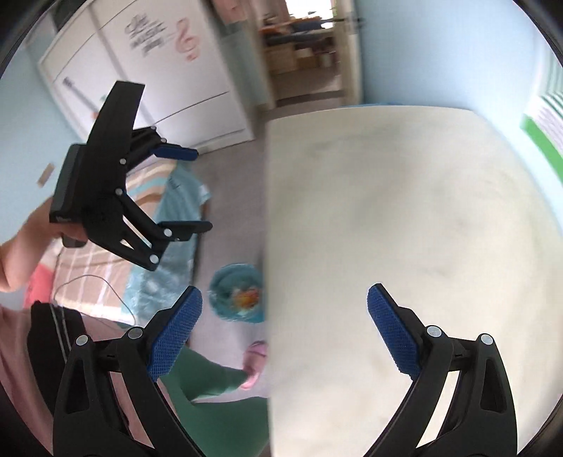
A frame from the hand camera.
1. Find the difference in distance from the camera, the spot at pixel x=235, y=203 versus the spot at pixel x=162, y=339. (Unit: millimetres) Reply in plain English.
1310mm, approximately.
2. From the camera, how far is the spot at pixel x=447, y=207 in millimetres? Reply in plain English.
The camera is 296mm from the spot at pixel x=447, y=207.
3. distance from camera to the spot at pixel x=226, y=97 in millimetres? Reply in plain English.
Estimated at 1423mm.
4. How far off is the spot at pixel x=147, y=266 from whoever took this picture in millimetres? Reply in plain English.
I'd say 115mm.
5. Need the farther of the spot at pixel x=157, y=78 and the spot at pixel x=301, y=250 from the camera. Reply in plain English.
The spot at pixel x=157, y=78 is the more distant one.
